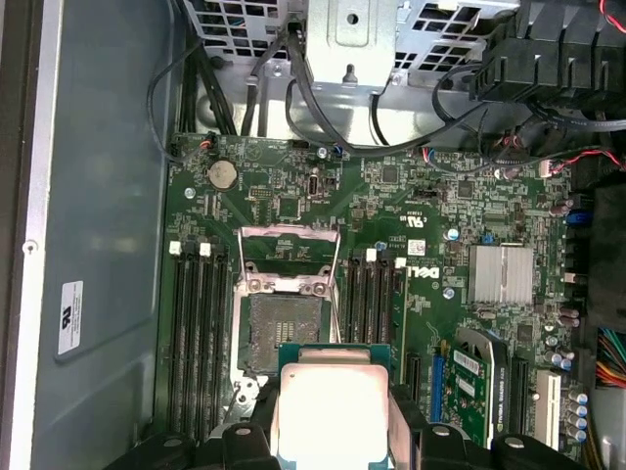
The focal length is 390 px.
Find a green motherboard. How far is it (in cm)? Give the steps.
Location: (407, 220)
Edge pixels: (162, 285), (557, 304)
Size in pixels = √((557 − 162)² + (304 − 285)²) = 395 px
Real size ≈ 29.7 cm
Distance from the camera = focal length × real size / size in pixels = 390 × 29.7 / 395 = 29.3 cm
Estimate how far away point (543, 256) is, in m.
0.295
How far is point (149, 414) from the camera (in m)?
0.274
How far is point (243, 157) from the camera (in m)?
0.285
